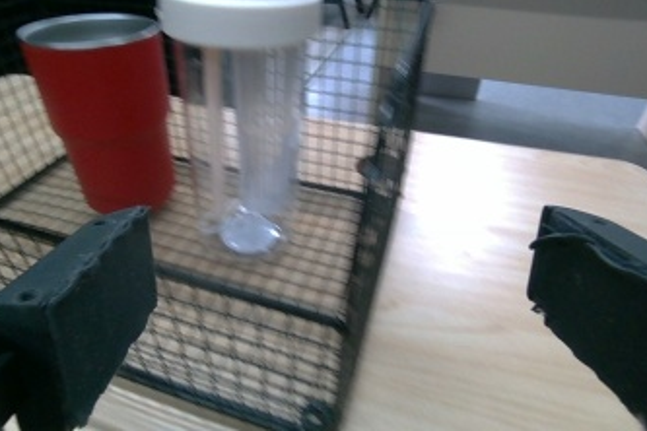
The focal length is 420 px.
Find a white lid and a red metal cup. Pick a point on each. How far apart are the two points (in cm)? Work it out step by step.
White lid: at (245, 6), depth ≈ 19.1 cm
Red metal cup: at (94, 53), depth ≈ 24.5 cm
Gap across the image ≈ 9.6 cm
Depth gap = 24.5 − 19.1 = 5.4 cm
Straight-line distance = √(gap across the image² + depth gap²) = √(9.6² + 5.4²) = 11.0 cm
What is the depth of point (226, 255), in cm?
30.5
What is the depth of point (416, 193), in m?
0.377
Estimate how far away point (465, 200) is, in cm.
36.8
